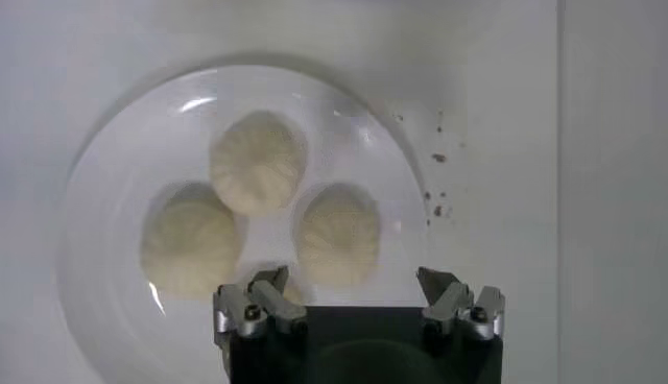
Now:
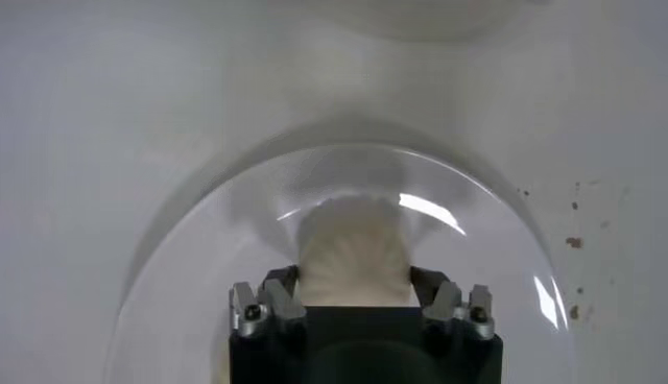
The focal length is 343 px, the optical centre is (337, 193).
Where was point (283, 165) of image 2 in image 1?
[198, 81]
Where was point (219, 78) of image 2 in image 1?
[149, 15]
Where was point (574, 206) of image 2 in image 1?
[438, 129]
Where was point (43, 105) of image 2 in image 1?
out of view
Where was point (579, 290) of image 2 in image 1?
[442, 194]
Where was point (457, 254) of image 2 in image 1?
[341, 159]
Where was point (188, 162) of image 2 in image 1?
[123, 81]
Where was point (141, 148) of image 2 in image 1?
[83, 68]
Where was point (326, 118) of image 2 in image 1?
[238, 51]
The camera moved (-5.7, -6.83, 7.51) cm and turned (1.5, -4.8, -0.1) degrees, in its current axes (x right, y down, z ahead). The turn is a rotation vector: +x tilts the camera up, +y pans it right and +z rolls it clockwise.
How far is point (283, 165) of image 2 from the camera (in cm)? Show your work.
In image 1: (198, 81)
Lens distortion: small
Without the rotation = (198, 81) rotated by (-1.5, 4.8, 0.1) degrees = (232, 94)
Parallax in y = 94 - 165 = -71 px
Pixels from centre = 94 - 193 = -99 px
Depth = (focal length · move down - pixels from centre · move ahead) / parallax = (343 · (-6.83) - (-99) · 7.51) / (-71) = (-2342.69 - (-743.49)) / (-71) = -1599.2 / (-71) = 22.5 cm
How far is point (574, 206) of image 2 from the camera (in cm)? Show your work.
In image 1: (438, 129)
Lens distortion: small
Without the rotation = (438, 129) rotated by (-1.5, 4.8, 0.1) degrees = (470, 137)
Parallax in x = 470 - 574 = -104 px
Pixels from centre = 470 - 337 = 133 px
Depth = (focal length · move right - pixels from centre · move ahead) / parallax = (343 · (-5.7) - 133 · 7.51) / (-104) = (-1955.1 - 998.83) / (-104) = -2953.93 / (-104) = 28.4 cm
